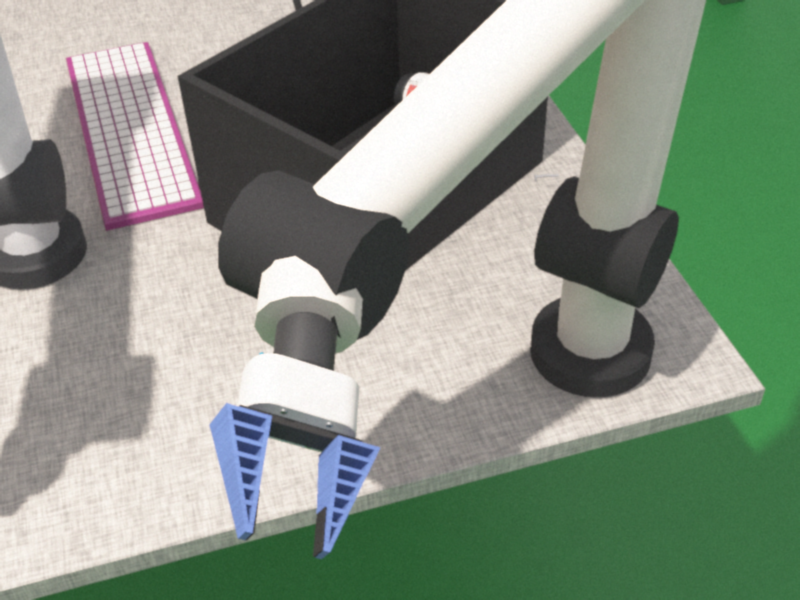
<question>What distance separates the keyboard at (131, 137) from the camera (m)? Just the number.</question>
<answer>1.48</answer>
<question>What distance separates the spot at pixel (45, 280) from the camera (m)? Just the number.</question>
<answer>1.28</answer>
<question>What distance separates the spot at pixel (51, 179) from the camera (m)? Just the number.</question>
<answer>1.23</answer>
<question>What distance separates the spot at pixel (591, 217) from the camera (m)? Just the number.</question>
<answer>1.02</answer>
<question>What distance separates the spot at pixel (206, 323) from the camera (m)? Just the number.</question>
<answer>1.23</answer>
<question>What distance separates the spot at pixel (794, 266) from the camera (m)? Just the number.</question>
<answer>2.23</answer>
